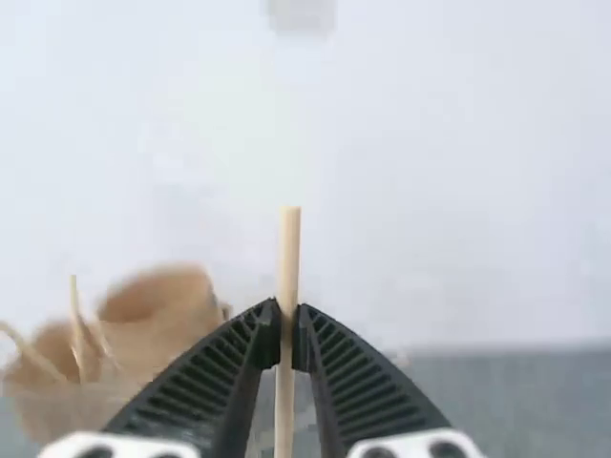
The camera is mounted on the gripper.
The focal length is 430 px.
Is the camera closer to the point at (408, 49) than to the point at (571, 265)? Answer: yes
Along the viewing direction, how far away is the point at (138, 405)? Answer: 8.3cm
Can you see whether the point at (296, 114) or the point at (450, 317) is farther from the camera? Answer: the point at (450, 317)
